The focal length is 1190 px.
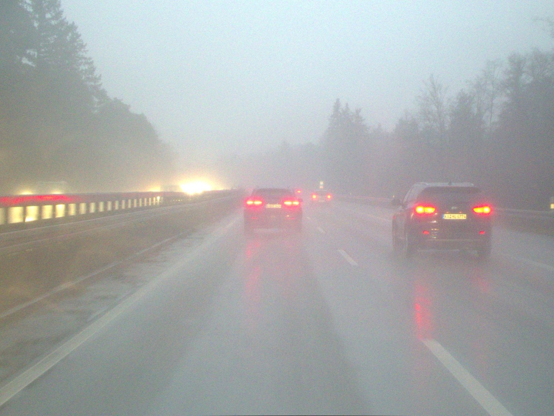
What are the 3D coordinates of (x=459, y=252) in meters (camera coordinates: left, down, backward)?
(-3.75, 0.90, -24.33)

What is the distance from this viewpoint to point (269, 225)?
36481 mm

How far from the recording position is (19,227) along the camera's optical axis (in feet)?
60.9

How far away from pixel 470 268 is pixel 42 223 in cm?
901

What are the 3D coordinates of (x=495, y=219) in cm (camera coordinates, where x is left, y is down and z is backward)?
(-450, 23, -2434)

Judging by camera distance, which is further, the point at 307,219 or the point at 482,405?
the point at 307,219

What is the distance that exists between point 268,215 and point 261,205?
1.16 feet

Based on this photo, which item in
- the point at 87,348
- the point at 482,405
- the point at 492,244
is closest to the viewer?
the point at 482,405

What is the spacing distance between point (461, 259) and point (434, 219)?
990 millimetres

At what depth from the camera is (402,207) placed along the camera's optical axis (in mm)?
24351

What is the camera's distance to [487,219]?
2433 centimetres

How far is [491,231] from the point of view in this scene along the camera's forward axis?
2431 centimetres

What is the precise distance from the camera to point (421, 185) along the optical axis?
80.3 feet

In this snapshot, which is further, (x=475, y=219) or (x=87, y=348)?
(x=475, y=219)

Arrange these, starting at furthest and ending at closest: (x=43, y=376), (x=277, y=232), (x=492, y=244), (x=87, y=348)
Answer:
(x=277, y=232) → (x=492, y=244) → (x=87, y=348) → (x=43, y=376)

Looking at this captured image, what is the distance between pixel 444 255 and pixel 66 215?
25.3 feet

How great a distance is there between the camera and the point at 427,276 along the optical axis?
2424 cm

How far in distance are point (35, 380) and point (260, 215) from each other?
27.3 m

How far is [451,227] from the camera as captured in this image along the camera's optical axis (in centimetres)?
2432

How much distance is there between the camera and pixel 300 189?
36656 millimetres

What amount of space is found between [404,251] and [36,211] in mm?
8162

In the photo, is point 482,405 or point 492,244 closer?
point 482,405

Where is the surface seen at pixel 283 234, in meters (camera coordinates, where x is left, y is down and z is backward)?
(-0.21, 0.82, -36.49)
